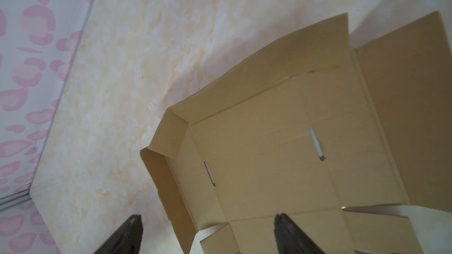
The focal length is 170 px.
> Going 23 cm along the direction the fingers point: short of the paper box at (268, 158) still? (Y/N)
N
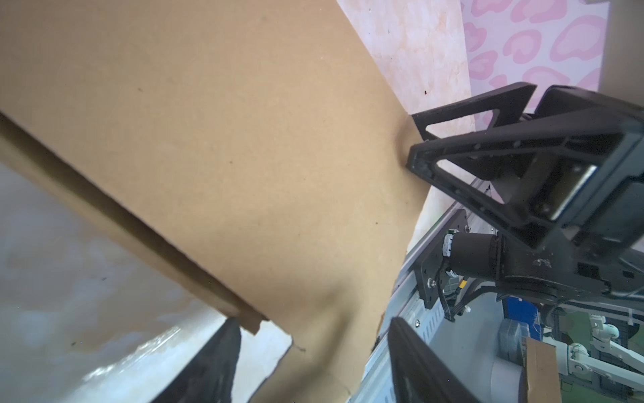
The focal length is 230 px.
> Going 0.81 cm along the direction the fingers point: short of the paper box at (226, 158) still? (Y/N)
Y
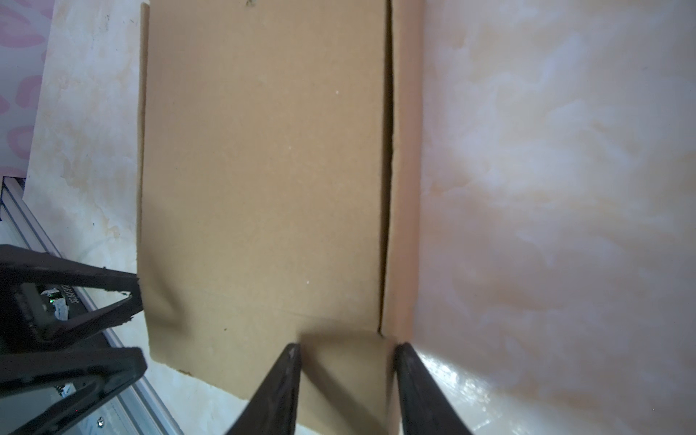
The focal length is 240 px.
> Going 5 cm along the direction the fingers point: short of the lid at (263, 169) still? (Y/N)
N
